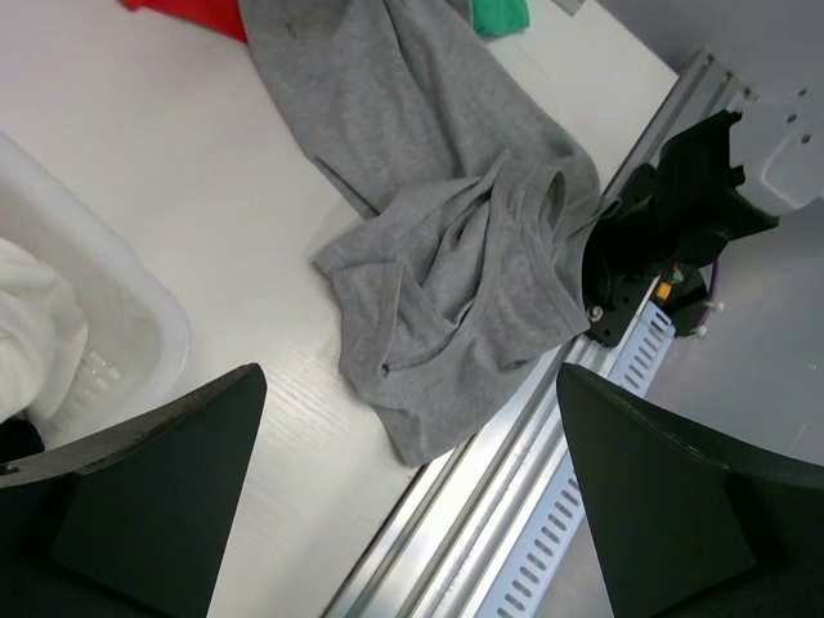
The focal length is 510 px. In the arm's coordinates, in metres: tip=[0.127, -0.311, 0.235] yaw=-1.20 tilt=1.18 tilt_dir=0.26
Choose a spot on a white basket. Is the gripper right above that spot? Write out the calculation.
White basket: pixel (112, 372)
Spot straight below the gripper: (328, 426)
Error right in the image ≈ -0.143 m
Error up in the image ≈ 0.031 m
Image right, in the arm's axes = (cos(yaw), sin(yaw)) = (cos(-1.20), sin(-1.20)) = (0.362, -0.932)
Image up, in the arm's axes = (-sin(yaw), cos(yaw)) = (0.932, 0.362)
Move = error right * image right + error up * image up = -0.143 * (0.362, -0.932) + 0.031 * (0.932, 0.362) = (-0.023, 0.144) m
New position = tip + move = (0.127, -0.311) + (-0.023, 0.144) = (0.104, -0.167) m
Length of the move = sqrt((-0.023)^2 + 0.144^2) = 0.146 m
Lined up (within 0.02 m)? 0.146 >= 0.02, so no
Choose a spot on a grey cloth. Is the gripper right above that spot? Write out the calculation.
Grey cloth: pixel (458, 282)
Spot straight below the gripper: (328, 426)
Error right in the image ≈ 0.094 m
Error up in the image ≈ 0.110 m
Image right, in the arm's axes = (cos(yaw), sin(yaw)) = (cos(-1.20), sin(-1.20)) = (0.362, -0.932)
Image up, in the arm's axes = (-sin(yaw), cos(yaw)) = (0.932, 0.362)
Move = error right * image right + error up * image up = 0.094 * (0.362, -0.932) + 0.110 * (0.932, 0.362) = (0.137, -0.048) m
New position = tip + move = (0.127, -0.311) + (0.137, -0.048) = (0.264, -0.359) m
Length of the move = sqrt(0.137^2 + (-0.048)^2) = 0.145 m
Lined up (within 0.02 m)? 0.145 >= 0.02, so no
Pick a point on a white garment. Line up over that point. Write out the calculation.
White garment: pixel (44, 327)
Spot straight below the gripper: (328, 426)
Error right in the image ≈ -0.157 m
Error up in the image ≈ 0.041 m
Image right, in the arm's axes = (cos(yaw), sin(yaw)) = (cos(-1.20), sin(-1.20)) = (0.362, -0.932)
Image up, in the arm's axes = (-sin(yaw), cos(yaw)) = (0.932, 0.362)
Move = error right * image right + error up * image up = -0.157 * (0.362, -0.932) + 0.041 * (0.932, 0.362) = (-0.019, 0.161) m
New position = tip + move = (0.127, -0.311) + (-0.019, 0.161) = (0.108, -0.150) m
Length of the move = sqrt((-0.019)^2 + 0.161^2) = 0.162 m
Already lined up (within 0.02 m)? 0.162 >= 0.02, so no
